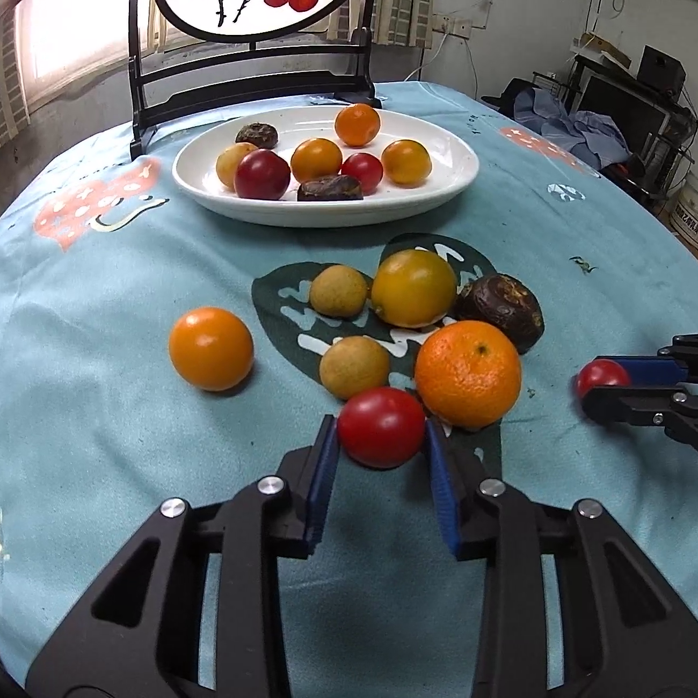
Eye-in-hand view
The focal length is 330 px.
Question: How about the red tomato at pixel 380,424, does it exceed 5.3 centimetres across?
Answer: no

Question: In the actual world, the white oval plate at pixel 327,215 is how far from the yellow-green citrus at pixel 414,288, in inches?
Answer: 2.7 inches

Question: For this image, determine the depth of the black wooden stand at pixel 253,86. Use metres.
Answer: 0.348 metres

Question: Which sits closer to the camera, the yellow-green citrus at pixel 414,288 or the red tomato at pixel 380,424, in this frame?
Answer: the red tomato

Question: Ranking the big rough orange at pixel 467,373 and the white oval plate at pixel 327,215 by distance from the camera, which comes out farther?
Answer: the white oval plate

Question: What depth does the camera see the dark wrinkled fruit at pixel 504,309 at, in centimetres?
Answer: 15.0 centimetres

